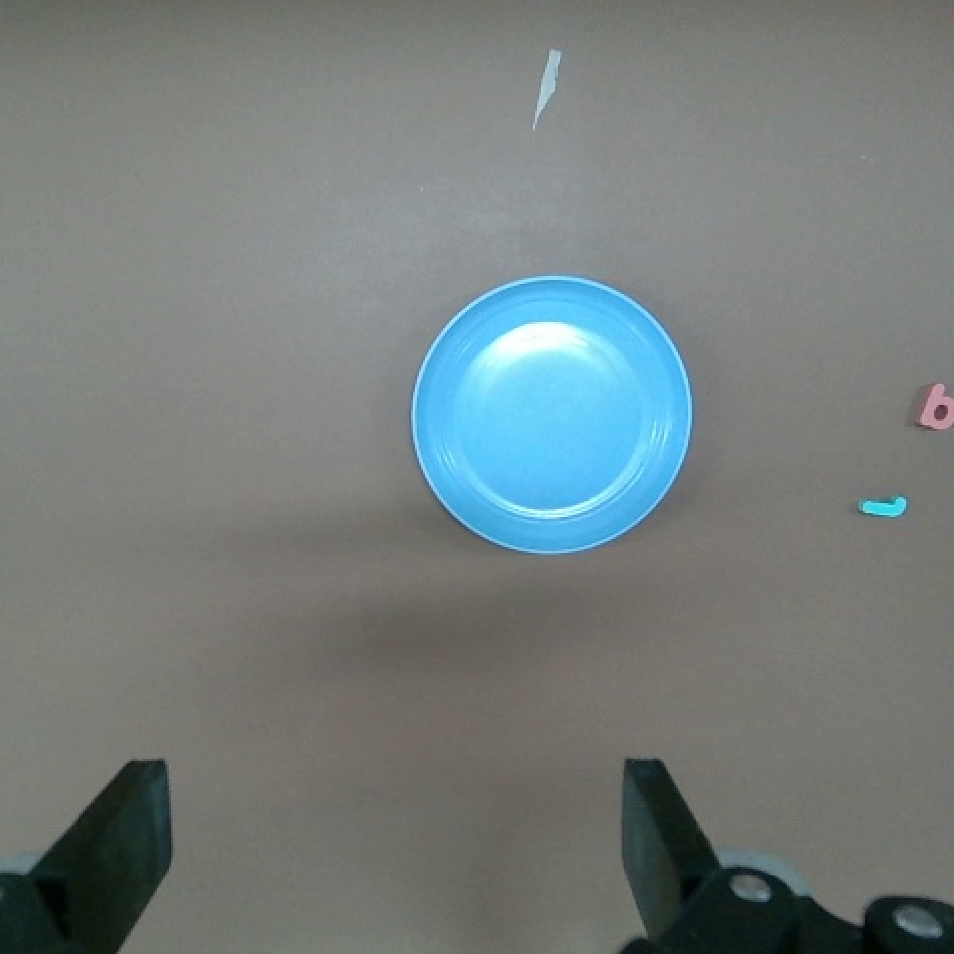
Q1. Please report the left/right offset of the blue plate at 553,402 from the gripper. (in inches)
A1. Close to 3.4 in to the right.

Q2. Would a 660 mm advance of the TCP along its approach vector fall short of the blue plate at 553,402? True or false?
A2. false

